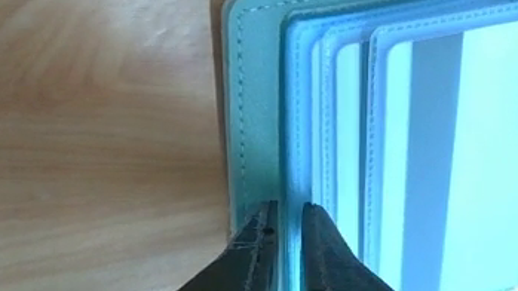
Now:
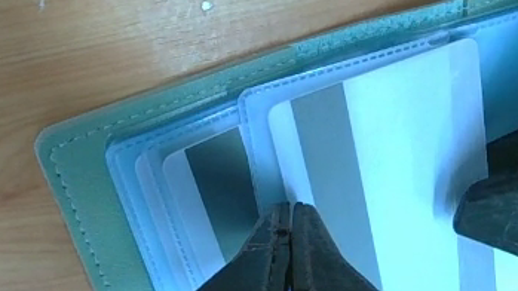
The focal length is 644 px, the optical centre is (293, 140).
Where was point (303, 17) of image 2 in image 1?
out of view
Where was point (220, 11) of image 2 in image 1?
out of view
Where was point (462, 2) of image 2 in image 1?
out of view
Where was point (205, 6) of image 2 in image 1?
out of view
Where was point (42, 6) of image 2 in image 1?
out of view
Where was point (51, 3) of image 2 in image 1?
out of view
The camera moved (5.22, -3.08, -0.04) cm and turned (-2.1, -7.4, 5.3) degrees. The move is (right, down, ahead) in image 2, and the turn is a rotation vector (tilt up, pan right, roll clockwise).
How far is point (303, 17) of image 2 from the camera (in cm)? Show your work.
Same point in image 1: out of view, so can't triangulate
Depth by eye ~ 14.3 cm
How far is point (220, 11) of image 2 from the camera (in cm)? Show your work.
Same point in image 1: out of view, so can't triangulate
Depth by eye ~ 13.5 cm
